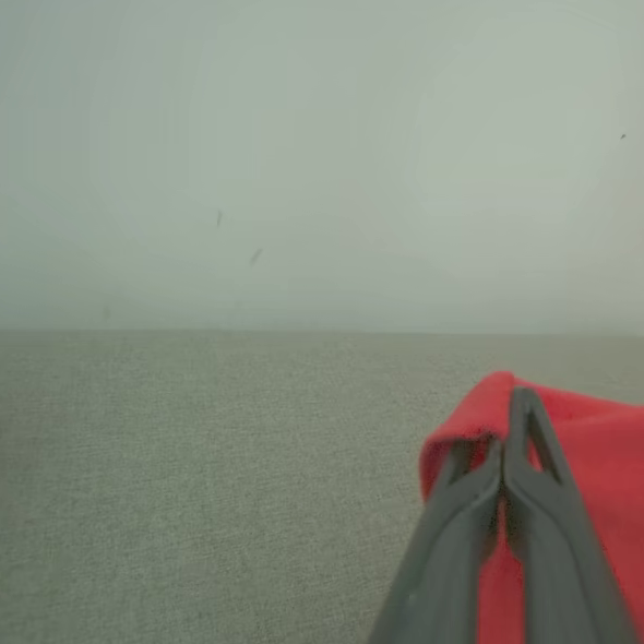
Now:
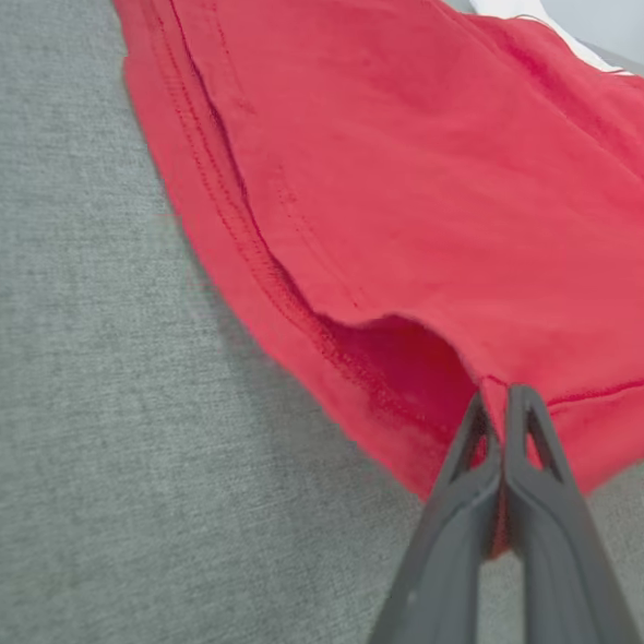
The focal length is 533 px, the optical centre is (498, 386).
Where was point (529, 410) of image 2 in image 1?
on the gripper
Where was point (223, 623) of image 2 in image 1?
out of view
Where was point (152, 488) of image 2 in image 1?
out of view
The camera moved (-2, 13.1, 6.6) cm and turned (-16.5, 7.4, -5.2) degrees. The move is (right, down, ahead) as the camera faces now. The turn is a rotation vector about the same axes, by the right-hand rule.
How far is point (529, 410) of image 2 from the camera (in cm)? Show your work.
In image 1: it moves with the camera, so can't triangulate
Depth ≈ 9.8 cm
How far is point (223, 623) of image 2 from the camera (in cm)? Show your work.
In image 1: out of view, so can't triangulate
Depth ≈ 11.9 cm
